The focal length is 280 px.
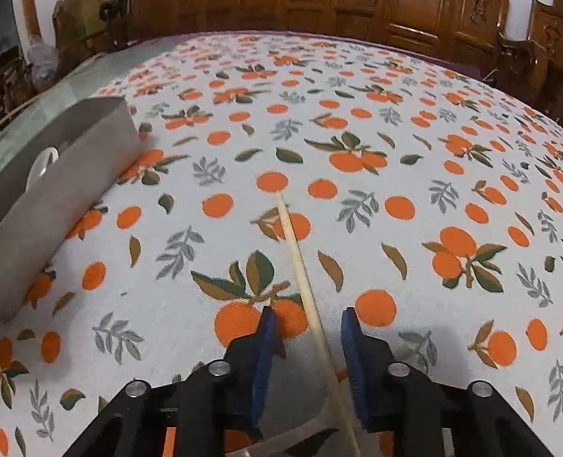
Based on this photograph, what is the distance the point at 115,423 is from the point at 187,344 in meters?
0.071

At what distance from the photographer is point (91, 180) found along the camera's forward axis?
0.596 ft

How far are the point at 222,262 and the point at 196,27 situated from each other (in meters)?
1.596

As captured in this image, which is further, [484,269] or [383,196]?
[383,196]

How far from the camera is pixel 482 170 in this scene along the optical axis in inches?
7.74

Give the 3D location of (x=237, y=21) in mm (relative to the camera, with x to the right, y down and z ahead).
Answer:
(-245, -1021, 1088)

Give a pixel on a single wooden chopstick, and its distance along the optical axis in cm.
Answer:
(298, 264), 14.7 cm

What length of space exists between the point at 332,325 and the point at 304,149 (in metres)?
0.139

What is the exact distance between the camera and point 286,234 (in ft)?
0.525

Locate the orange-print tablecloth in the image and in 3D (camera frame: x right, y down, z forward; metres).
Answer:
(447, 159), at (0.140, -0.062, 0.204)

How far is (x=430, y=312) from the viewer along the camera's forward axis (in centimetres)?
12.4

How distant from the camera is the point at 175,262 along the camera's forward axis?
0.499 feet

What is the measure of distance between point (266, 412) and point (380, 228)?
11.9 centimetres

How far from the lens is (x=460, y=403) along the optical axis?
0.055m

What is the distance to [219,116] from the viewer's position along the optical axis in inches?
10.10

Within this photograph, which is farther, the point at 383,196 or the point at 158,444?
the point at 383,196

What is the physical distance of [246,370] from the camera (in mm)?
79

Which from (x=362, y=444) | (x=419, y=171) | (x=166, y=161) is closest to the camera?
(x=362, y=444)

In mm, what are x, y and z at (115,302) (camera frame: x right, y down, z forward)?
(-97, 40, 137)
